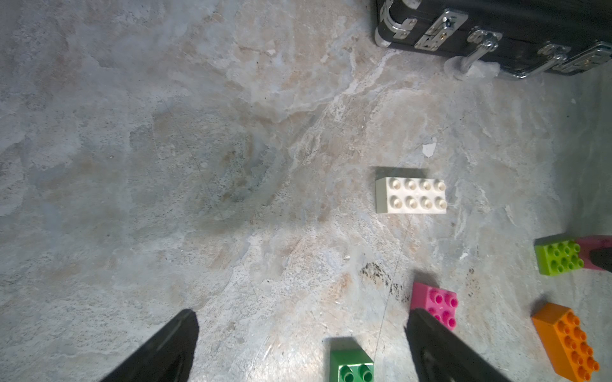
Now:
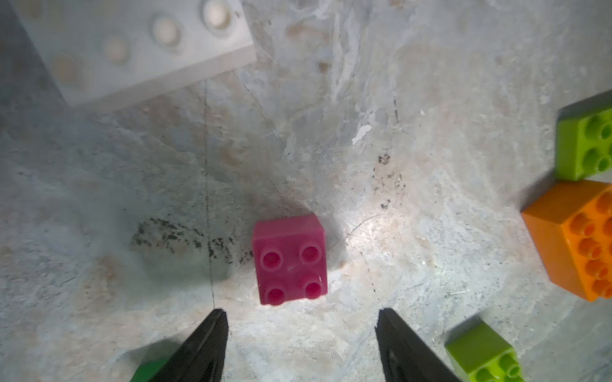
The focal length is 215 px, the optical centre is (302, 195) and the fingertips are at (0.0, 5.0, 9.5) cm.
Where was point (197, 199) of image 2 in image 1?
[394, 261]
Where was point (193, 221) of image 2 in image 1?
[389, 270]
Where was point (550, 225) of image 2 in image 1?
[548, 325]
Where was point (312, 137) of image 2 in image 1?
[444, 250]
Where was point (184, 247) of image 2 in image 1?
[380, 282]
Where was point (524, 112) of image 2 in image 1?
[529, 271]
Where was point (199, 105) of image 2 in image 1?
[407, 222]
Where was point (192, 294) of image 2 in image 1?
[374, 312]
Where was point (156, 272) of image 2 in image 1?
[364, 291]
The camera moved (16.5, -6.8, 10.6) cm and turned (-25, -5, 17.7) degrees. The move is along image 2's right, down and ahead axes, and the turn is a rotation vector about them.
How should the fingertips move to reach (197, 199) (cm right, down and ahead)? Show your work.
In image 1: (394, 261)
Lens distortion: small
With the camera's turn undone = (394, 261) rotated by (25, 5, -17.7) degrees = (418, 132)
Disparity in x = 418 - 197 = 221 px
Pixels from centre = 418 - 302 = 116 px
Depth = (focal length · move right - pixels from centre · move ahead) / disparity = (215 · 16.5 - 116 · 10.6) / 221 = (3547.5 - 1229.6) / 221 = 2317.9 / 221 = 10.5 cm
Right of the camera = (x - centre x) · depth / focal length = (197 - 302) · 10.5 / 215 = -5.1 cm
Down from the camera = (y - centre y) · depth / focal length = (199 - 195) · 10.5 / 215 = 0.2 cm
Offset = (right, down, depth) - fingertips = (-5.1, 0.2, 10.5) - (0.0, 5.0, 9.5) = (-5.1, -4.8, 1.0) cm
Between the fingers? no
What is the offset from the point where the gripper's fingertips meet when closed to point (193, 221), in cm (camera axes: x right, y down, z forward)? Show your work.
In image 1: (389, 270)
Lens distortion: small
With the camera's turn undone = (389, 270) rotated by (25, 5, -17.7) degrees = (414, 143)
Disparity in x = 414 - 193 = 221 px
Pixels from centre = 414 - 302 = 112 px
Depth = (focal length · move right - pixels from centre · move ahead) / disparity = (215 · 16.5 - 112 · 10.6) / 221 = (3547.5 - 1187.2) / 221 = 2360.3 / 221 = 10.7 cm
Right of the camera = (x - centre x) · depth / focal length = (193 - 302) · 10.7 / 215 = -5.4 cm
Down from the camera = (y - centre y) · depth / focal length = (221 - 195) · 10.7 / 215 = 1.3 cm
Offset = (right, down, depth) - fingertips = (-5.4, 1.3, 10.7) - (0.0, 5.0, 9.5) = (-5.4, -3.7, 1.2) cm
Between the fingers? no
